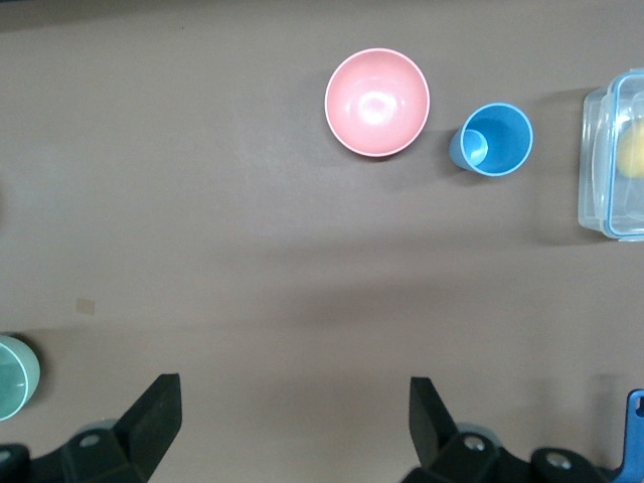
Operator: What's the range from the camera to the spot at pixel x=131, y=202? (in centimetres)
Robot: Maybe 59.1 centimetres.
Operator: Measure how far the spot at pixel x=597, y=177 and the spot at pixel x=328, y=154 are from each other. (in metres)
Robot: Somewhere around 0.358 metres.
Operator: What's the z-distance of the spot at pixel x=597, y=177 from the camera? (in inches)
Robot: Its depth is about 19.7 inches.
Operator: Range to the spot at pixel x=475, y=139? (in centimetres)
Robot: I'd say 55.1 centimetres.
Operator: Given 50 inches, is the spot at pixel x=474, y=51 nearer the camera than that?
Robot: Yes.
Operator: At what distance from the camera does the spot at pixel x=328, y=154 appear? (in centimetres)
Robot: I'd say 56.7 centimetres.
